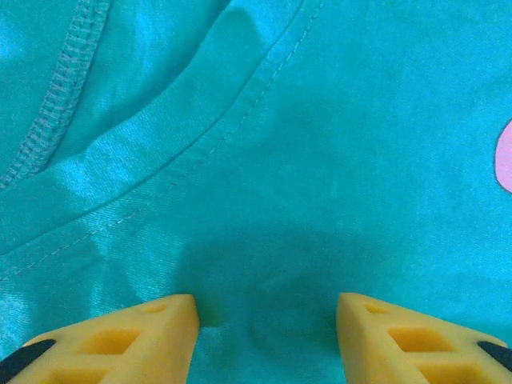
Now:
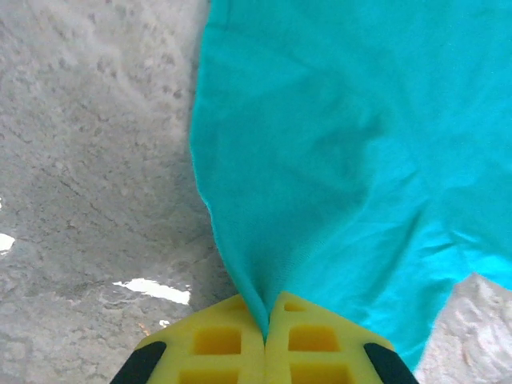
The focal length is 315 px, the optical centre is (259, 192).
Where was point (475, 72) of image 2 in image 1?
out of view
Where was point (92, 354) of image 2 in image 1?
out of view
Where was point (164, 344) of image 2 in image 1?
on the gripper
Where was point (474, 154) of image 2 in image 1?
out of view
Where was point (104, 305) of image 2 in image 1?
out of view
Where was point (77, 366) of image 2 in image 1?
out of view
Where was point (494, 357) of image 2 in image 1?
out of view
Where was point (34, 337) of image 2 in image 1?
out of view
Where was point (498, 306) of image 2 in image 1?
out of view
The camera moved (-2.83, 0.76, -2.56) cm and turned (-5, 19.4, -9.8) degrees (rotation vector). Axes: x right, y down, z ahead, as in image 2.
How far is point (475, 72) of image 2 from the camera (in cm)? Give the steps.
Match in image 1: out of view, so can't triangulate
Estimated depth ≈ 14.6 cm
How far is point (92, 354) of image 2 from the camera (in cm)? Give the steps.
Match in image 1: out of view, so can't triangulate
Estimated depth ≈ 10.7 cm
